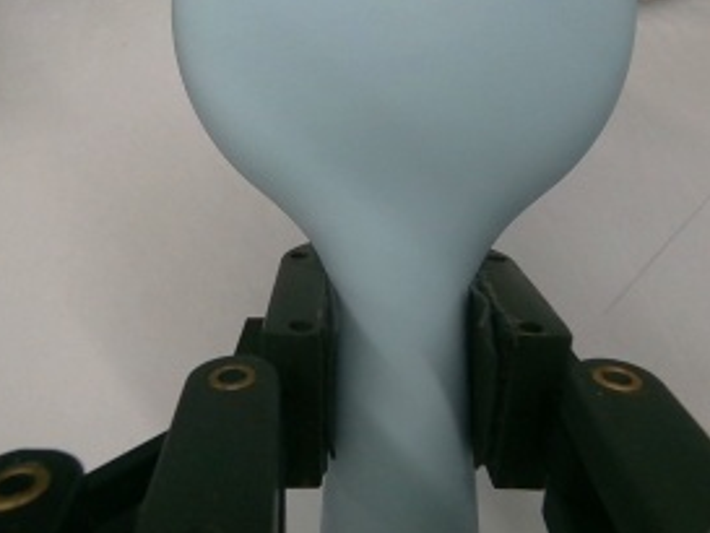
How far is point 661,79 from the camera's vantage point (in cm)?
21.1

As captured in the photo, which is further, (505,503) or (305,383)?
(505,503)

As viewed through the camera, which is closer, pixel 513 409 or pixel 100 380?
pixel 513 409

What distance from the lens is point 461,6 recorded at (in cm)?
6.4

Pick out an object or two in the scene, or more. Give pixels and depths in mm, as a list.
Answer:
- hairbrush (401, 120): 69 mm

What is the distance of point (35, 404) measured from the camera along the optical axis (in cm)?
17.2

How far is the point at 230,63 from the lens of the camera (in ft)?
0.23

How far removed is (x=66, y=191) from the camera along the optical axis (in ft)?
0.70

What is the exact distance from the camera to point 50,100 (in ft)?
0.79

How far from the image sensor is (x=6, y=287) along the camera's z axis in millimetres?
194

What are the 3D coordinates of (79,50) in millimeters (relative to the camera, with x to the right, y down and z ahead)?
(-126, -98, 255)

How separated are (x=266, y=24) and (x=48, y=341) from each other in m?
0.16

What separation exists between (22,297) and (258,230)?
85mm

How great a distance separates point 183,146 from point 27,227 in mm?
65

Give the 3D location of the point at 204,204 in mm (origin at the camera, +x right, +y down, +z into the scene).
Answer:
(-55, -22, 204)

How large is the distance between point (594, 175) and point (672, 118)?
0.04 meters

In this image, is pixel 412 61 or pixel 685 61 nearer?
pixel 412 61

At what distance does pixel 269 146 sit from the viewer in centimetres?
7.2
